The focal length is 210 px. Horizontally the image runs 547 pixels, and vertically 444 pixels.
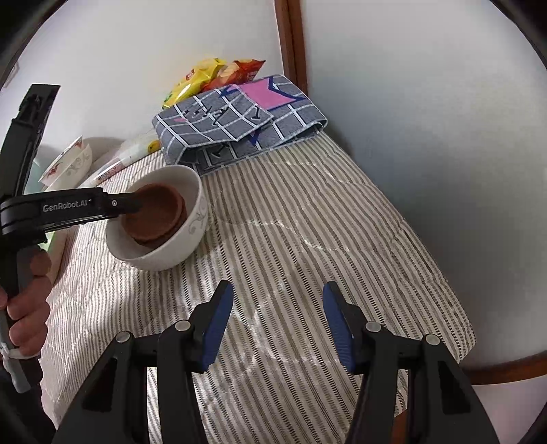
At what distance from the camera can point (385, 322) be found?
0.520 feet

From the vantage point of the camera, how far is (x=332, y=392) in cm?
13.1

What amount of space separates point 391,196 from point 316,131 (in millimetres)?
211

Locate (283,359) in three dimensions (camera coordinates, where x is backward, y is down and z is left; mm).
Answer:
(-152, 104, -5)

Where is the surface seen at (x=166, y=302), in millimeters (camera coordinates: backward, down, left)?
(-185, 71, 114)

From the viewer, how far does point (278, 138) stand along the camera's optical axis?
301 mm

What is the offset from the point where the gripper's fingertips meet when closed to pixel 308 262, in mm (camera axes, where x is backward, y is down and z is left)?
(-69, -8, -28)

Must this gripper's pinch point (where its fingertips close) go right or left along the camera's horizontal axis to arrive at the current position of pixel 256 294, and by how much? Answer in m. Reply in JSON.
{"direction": "left", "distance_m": 0.020}

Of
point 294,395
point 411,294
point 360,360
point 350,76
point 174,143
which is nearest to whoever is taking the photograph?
point 360,360

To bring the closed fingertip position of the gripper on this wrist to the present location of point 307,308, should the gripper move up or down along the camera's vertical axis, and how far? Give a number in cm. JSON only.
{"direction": "down", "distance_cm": 2.9}

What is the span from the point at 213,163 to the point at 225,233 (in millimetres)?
123

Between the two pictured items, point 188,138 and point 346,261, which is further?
point 188,138

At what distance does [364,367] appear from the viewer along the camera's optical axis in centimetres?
6.1

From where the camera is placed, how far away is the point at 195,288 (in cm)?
19.3

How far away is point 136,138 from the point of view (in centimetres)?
42.7

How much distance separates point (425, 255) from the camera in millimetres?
188

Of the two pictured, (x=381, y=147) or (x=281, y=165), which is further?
(x=381, y=147)

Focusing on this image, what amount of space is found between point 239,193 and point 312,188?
0.298ft

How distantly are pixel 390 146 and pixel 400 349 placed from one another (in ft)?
1.227

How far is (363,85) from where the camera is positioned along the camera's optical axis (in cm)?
30.7

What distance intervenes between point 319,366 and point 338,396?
3.3 cm

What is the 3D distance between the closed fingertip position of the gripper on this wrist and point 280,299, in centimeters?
5.6

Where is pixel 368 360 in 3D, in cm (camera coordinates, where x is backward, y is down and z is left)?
(-6.1, 4.6, -3.3)

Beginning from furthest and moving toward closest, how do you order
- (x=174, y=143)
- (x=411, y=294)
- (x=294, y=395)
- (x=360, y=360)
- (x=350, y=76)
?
(x=350, y=76) > (x=174, y=143) > (x=411, y=294) > (x=294, y=395) > (x=360, y=360)

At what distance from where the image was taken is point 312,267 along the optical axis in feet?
0.642

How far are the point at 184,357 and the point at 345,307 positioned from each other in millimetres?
71

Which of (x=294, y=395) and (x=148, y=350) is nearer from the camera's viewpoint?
(x=148, y=350)
